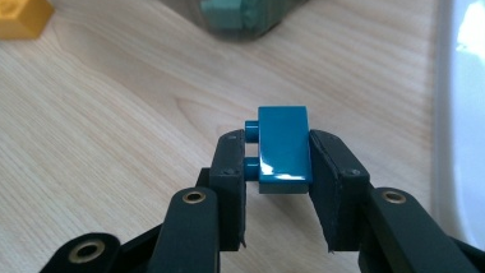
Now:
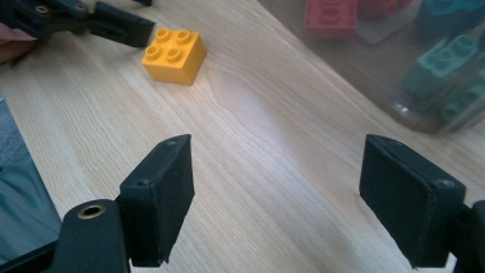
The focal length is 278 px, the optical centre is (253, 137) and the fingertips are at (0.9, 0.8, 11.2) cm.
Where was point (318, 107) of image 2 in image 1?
[152, 38]
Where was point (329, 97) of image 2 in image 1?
[162, 28]
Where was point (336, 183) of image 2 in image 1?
[161, 92]
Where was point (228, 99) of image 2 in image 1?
[72, 45]
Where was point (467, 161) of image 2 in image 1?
[270, 57]
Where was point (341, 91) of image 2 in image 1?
[173, 22]
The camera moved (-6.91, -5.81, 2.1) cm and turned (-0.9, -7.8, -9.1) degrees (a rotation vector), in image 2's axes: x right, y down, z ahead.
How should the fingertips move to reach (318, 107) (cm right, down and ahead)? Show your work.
In image 1: (152, 38)
Lens distortion: small
With the camera's turn undone = (152, 38) rotated by (0.9, 7.8, 9.1) degrees = (209, 25)
Parallax in x = 209 − 318 = -109 px
Pixels from centre = 209 − 253 = -44 px
Depth = (focal length × move right − pixels from centre × move ahead) / parallax = (278 × (-6.91) − (-44) × 2.1) / (-109) = (-1920.98 − (-92.4)) / (-109) = -1828.58 / (-109) = 16.8 cm
Right of the camera = (x − centre x) × depth / focal length = (318 − 253) × 16.8 / 278 = 3.9 cm
Down from the camera = (y − centre y) × depth / focal length = (107 − 137) × 16.8 / 278 = -1.8 cm
Offset = (right, down, depth) − fingertips = (3.9, -1.8, 16.8) − (0.9, 0.8, 11.2) = (3.0, -2.6, 5.6) cm
Would the fingertips close on that exact spot? no
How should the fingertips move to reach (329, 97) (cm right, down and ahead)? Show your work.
In image 1: (162, 28)
Lens distortion: small
With the camera's turn undone = (162, 28) rotated by (0.9, 7.8, 9.1) degrees = (220, 17)
Parallax in x = 220 − 329 = -109 px
Pixels from centre = 220 − 253 = -33 px
Depth = (focal length × move right − pixels from centre × move ahead) / parallax = (278 × (-6.91) − (-33) × 2.1) / (-109) = (-1920.98 − (-69.3)) / (-109) = -1851.68 / (-109) = 17.0 cm
Right of the camera = (x − centre x) × depth / focal length = (329 − 253) × 17.0 / 278 = 4.6 cm
Down from the camera = (y − centre y) × depth / focal length = (97 − 137) × 17.0 / 278 = -2.4 cm
Offset = (right, down, depth) − fingertips = (4.6, -2.4, 17.0) − (0.9, 0.8, 11.2) = (3.7, -3.2, 5.8) cm
Would the fingertips close on that exact spot? no
